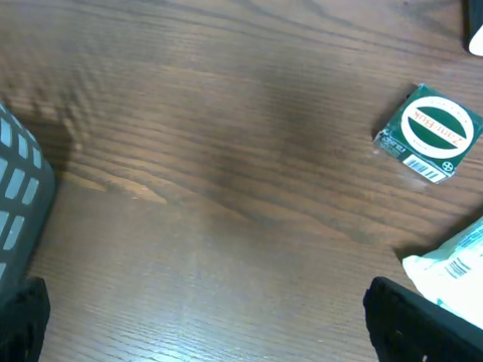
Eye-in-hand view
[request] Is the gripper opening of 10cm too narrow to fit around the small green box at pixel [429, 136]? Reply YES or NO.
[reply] NO
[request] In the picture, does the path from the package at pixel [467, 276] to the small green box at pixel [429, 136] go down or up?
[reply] Up
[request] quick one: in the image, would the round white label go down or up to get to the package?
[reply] Down
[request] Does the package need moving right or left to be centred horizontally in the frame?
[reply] Left
